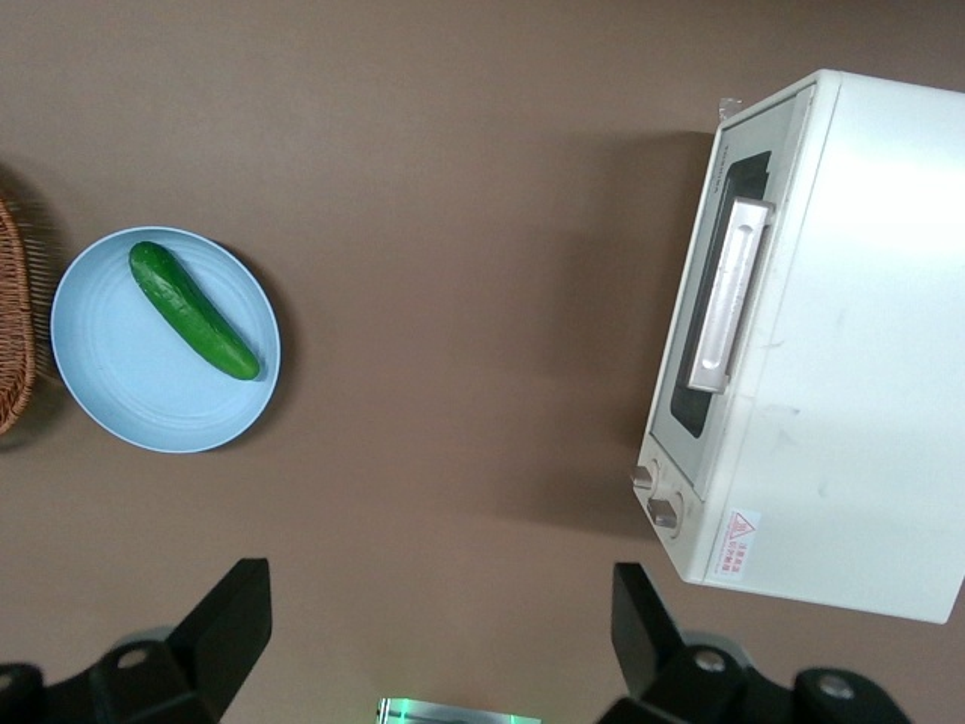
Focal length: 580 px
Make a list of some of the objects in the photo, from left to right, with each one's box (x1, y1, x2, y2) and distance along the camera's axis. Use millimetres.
brown wicker basket: [0, 198, 36, 434]; 569 mm
light blue plate: [51, 226, 280, 452]; 589 mm
green cucumber: [128, 241, 261, 380]; 537 mm
white toaster oven: [633, 71, 965, 623]; 399 mm

